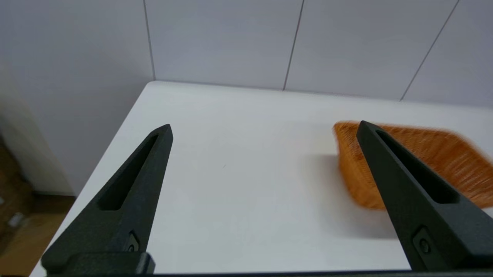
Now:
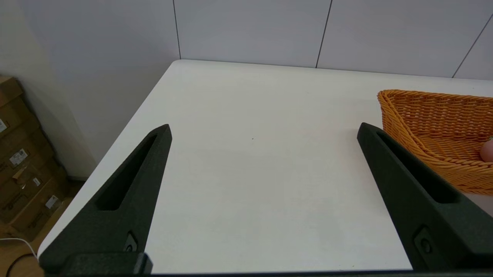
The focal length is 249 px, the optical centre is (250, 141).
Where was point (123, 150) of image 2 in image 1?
[101, 182]
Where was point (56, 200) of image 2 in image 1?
[21, 217]
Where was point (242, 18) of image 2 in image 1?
[214, 45]
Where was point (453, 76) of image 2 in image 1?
[401, 98]
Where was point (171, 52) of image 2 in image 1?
[144, 72]
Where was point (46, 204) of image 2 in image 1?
[9, 222]
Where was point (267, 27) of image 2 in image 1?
[237, 53]
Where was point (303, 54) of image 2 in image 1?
[272, 77]
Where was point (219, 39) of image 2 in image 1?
[192, 63]
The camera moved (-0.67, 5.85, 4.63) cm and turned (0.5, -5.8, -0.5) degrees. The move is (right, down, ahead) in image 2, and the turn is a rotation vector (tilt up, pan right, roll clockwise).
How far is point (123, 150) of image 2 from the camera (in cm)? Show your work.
In image 1: (101, 182)
Lens distortion: small
With the camera's turn undone = (101, 182) rotated by (-0.5, 5.8, 0.5) degrees = (133, 181)
Shift in y = 181 − 150 = 31 px
Pixels from centre = 181 − 141 = 40 px
Depth = (focal length × move down − pixels from centre × move ahead) / shift = (249 × 5.85 − 40 × 4.63) / 31 = (1456.65 − 185.2) / 31 = 1271.45 / 31 = 41.0 cm
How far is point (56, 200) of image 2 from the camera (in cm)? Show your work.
In image 1: (21, 217)
Lens distortion: small
With the camera's turn undone = (21, 217) rotated by (-0.5, 5.8, 0.5) degrees = (63, 211)
Shift in y = 211 − 200 = 11 px
Pixels from centre = 211 − 141 = 70 px
Depth = (focal length × move down − pixels from centre × move ahead) / shift = (249 × 5.85 − 70 × 4.63) / 11 = (1456.65 − 324.1) / 11 = 1132.55 / 11 = 103.0 cm
